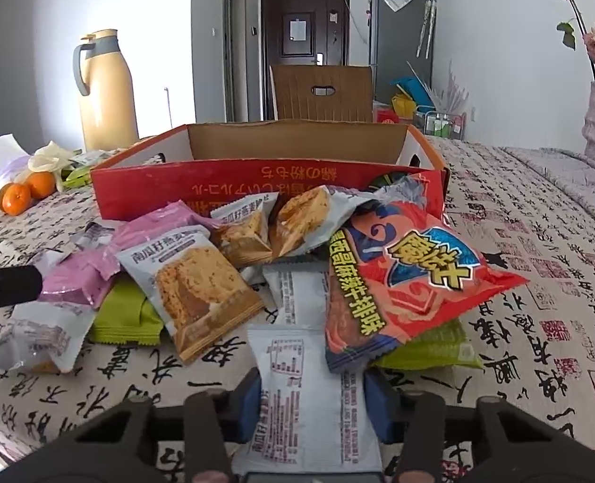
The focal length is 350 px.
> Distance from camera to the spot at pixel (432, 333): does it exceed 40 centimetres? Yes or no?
No.
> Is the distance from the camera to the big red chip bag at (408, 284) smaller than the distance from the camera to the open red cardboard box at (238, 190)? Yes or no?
Yes.
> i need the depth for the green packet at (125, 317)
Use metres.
Around 0.188 metres.
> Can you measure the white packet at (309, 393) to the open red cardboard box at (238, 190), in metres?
Around 0.196 metres.
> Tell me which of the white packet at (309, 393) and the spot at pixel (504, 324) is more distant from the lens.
The spot at pixel (504, 324).
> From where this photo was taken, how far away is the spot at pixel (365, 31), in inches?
Around 160.4 inches.
